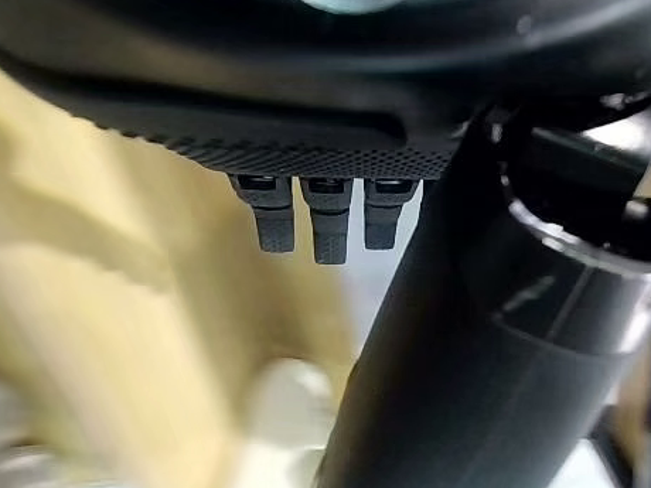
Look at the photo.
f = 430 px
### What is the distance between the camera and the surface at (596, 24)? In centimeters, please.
Approximately 4.4 cm.

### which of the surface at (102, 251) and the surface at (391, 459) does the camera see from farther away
The surface at (102, 251).

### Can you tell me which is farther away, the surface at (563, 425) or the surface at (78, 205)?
The surface at (78, 205).

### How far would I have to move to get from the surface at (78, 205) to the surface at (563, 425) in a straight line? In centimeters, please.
Approximately 23.4 cm.

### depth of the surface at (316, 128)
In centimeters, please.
Approximately 6.5 cm.

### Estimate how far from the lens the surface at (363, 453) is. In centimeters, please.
Approximately 7.8 cm.

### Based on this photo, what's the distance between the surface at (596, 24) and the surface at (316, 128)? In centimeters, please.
Approximately 3.7 cm.

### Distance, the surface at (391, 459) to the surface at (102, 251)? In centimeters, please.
Approximately 20.7 cm.

